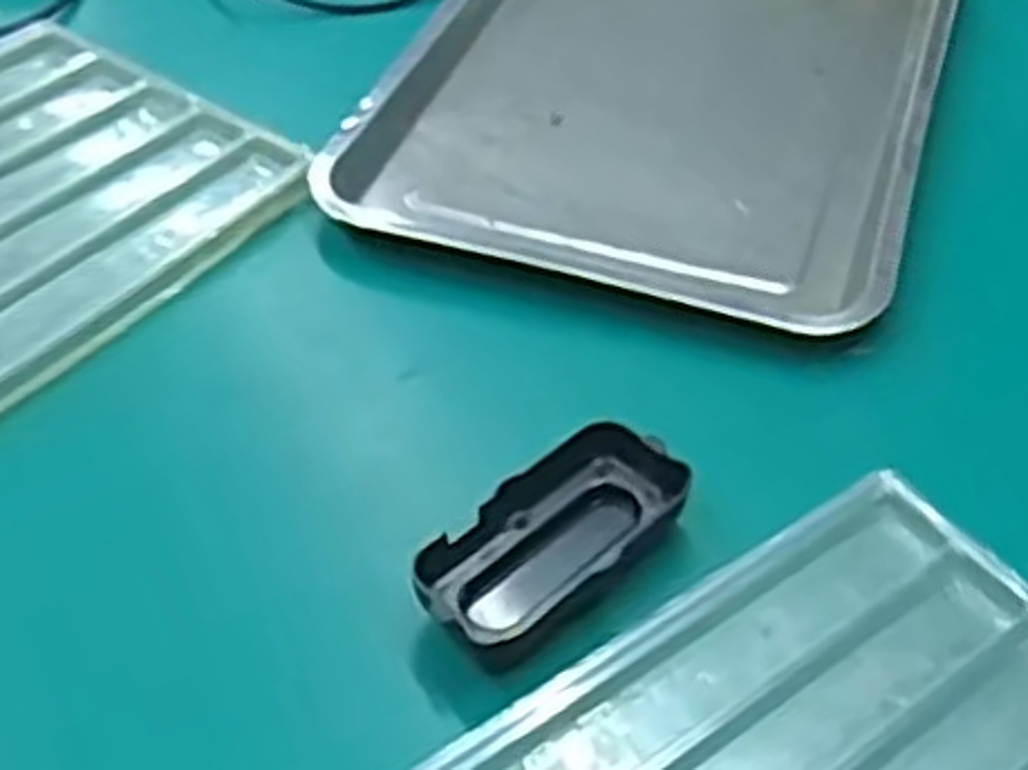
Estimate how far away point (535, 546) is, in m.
0.503
